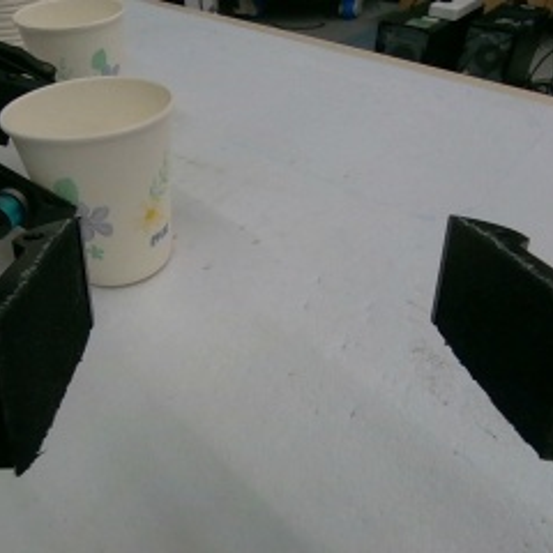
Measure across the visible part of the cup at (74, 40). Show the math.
Real size ~ 6.1 cm
Opposite edges: (24, 40), (123, 40)
Size in the image = 123 - 24 = 99 px
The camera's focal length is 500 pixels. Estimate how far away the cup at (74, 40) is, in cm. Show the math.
Depth = focal length * real size / size in the image = 500 * 6.1 / 99 = 30.8 cm
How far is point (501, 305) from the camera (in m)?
0.09
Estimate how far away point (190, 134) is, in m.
0.36
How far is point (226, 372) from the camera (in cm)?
20.5
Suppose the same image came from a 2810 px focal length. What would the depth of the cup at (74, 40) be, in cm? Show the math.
Depth = focal length * real size / size in the image = 2810 * 6.1 / 99 = 173.1 cm
